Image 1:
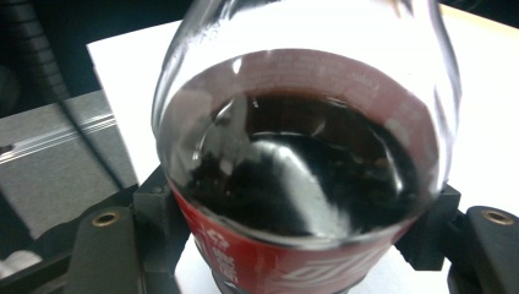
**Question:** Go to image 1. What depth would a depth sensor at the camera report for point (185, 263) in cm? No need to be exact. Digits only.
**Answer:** 18

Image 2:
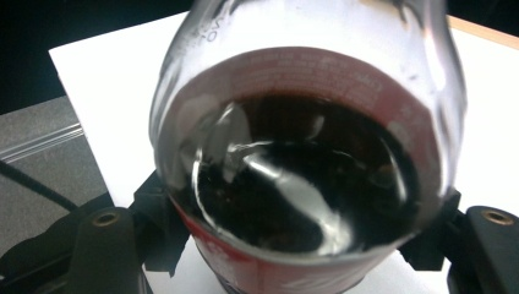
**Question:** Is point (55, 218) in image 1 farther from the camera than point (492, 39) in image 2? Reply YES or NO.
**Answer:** YES

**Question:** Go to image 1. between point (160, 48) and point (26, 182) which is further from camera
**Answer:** point (26, 182)

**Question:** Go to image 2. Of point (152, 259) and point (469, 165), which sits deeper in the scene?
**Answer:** point (469, 165)

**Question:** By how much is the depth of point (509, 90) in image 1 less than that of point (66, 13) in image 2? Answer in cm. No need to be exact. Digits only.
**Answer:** 56

